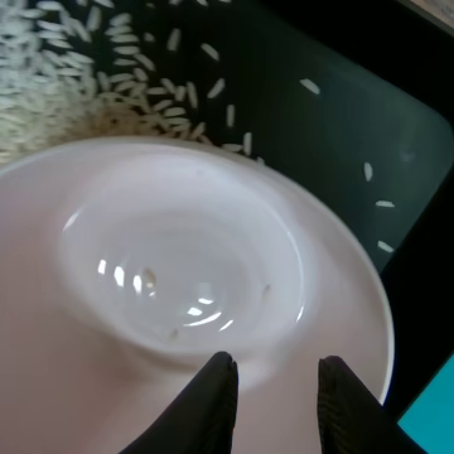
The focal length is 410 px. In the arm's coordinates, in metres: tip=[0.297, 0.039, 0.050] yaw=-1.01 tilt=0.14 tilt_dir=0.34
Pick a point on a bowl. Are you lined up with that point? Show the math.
Bowl: pixel (135, 254)
Going straight down, the gripper lands at: (271, 280)
Error right in the picture ≈ -0.046 m
Error up in the picture ≈ 0.009 m
Picture right, in the arm's axes = (cos(yaw), sin(yaw)) = (cos(-1.01), sin(-1.01)) = (0.532, -0.847)
Picture up, in the arm's axes = (-sin(yaw), cos(yaw)) = (0.847, 0.532)
Move = error right × picture right + error up × picture up = -0.046 × (0.532, -0.847) + 0.009 × (0.847, 0.532) = (-0.017, 0.044) m
Target = tip + move = (0.297, 0.039) + (-0.017, 0.044) = (0.280, 0.083) m
Distance to move = √((-0.017)² + 0.044²) = 0.047 m
Lined up (within 0.02 m)? 0.047 ≥ 0.02, so no
